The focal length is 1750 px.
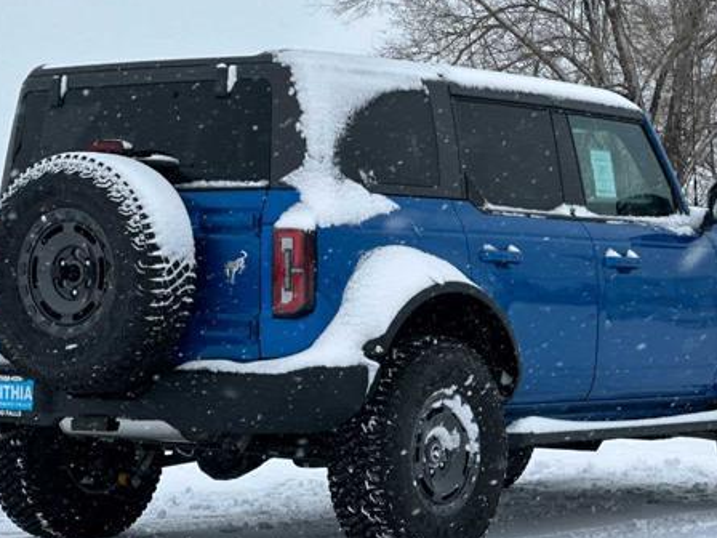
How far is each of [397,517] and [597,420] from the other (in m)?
1.81

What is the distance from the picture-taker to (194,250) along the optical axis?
6413mm

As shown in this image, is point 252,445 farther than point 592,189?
No

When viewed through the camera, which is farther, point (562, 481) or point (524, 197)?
point (562, 481)

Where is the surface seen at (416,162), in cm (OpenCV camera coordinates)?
(24, -43, 705)

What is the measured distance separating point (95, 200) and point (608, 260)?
2.57 m

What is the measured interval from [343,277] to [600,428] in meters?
1.92

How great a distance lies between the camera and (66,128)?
7.38 m

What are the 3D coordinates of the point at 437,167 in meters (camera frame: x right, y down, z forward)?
(0.32, -0.41, 7.14)

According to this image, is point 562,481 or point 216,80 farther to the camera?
point 562,481

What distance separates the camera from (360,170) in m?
6.75

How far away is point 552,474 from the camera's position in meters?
11.0

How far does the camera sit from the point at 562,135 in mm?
7982

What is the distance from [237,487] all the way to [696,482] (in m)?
2.73

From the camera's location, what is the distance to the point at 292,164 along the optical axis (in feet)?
21.3

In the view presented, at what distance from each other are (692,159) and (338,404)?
1990cm

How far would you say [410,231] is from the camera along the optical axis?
6.79 metres

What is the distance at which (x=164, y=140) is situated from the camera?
6937mm

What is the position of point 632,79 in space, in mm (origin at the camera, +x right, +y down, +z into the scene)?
(4044, -2795, 25702)

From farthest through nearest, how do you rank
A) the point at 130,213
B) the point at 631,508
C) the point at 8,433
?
the point at 631,508 > the point at 8,433 > the point at 130,213

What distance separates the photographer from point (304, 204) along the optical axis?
6.41 m

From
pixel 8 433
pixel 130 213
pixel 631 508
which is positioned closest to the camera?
pixel 130 213

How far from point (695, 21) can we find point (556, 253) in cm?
1876
